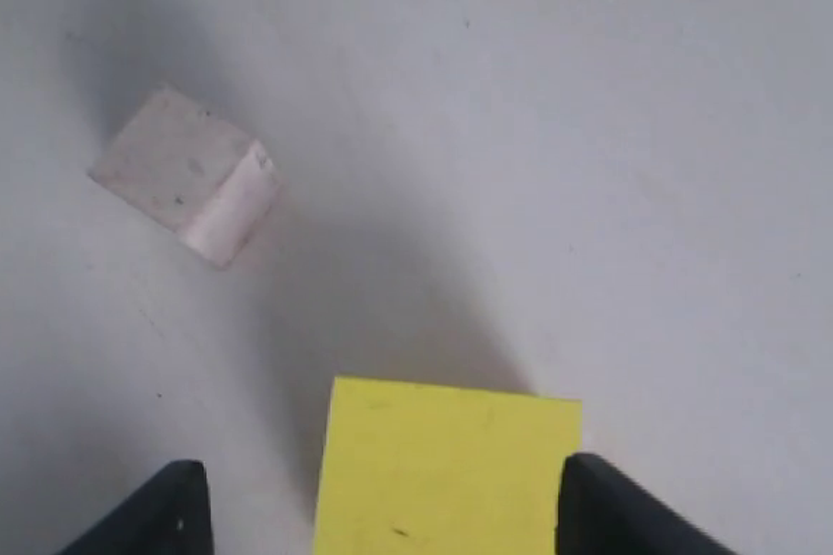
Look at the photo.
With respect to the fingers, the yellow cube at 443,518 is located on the right.
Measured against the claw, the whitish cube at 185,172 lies left.
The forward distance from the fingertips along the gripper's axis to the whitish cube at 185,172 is 12 centimetres.
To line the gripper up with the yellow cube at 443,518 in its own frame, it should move 2 centimetres to the right and 3 centimetres down.
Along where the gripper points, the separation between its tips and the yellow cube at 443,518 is 4 centimetres.
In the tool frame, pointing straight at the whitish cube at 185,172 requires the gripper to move up.
